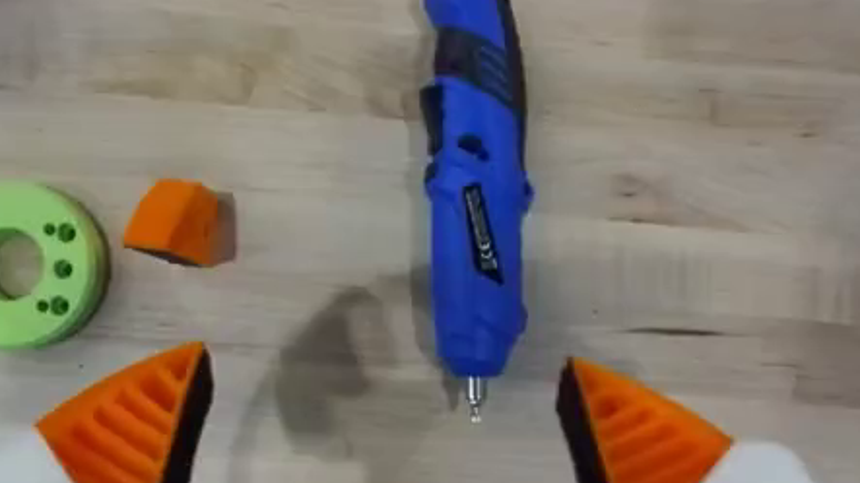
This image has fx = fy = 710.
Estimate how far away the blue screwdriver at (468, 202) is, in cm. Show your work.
Actual size ≈ 5.2 cm
Edges: (432, 204), (533, 199)
Size in pixels = sqrt((533 - 432)^2 + (204 - 199)^2) = 101 px
Distance = focal length * actual size / size in pixels = 710 * 5.2 / 101 = 36.6 cm
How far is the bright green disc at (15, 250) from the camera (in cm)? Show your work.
Actual size ≈ 8.6 cm
Edges: (15, 183), (15, 348)
Size in pixels = 348 - 183 = 165 px
Distance = focal length * actual size / size in pixels = 710 * 8.6 / 165 = 37.0 cm
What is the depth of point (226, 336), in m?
0.389
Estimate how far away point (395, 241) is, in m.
0.390
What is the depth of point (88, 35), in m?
0.389
